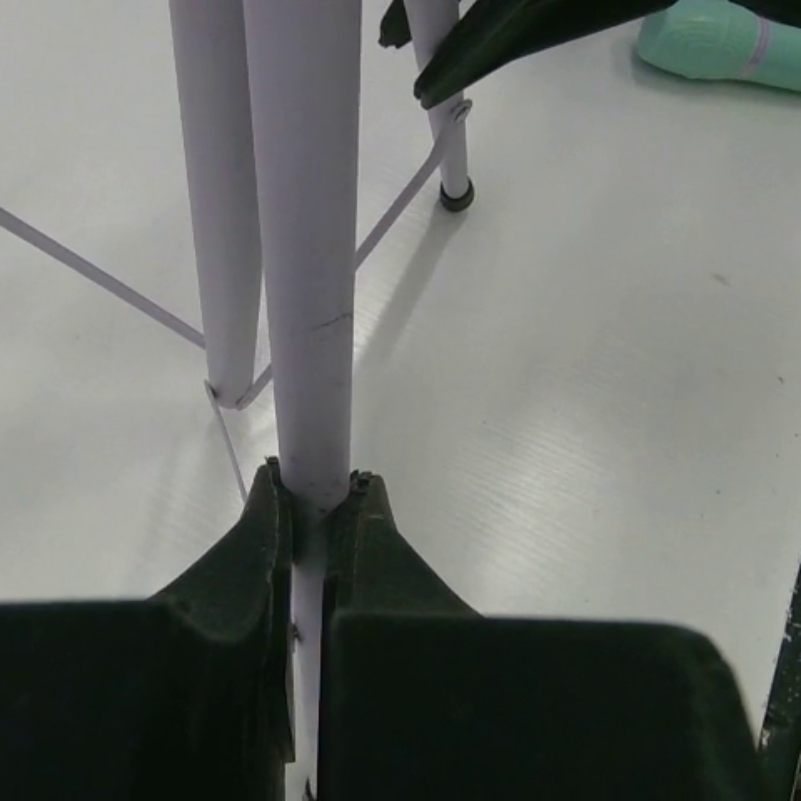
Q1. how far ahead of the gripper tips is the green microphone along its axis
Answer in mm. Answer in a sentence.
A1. To be level with the green microphone, the gripper must still advance 349 mm.

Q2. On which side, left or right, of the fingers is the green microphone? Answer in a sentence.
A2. The green microphone lies to the gripper's right.

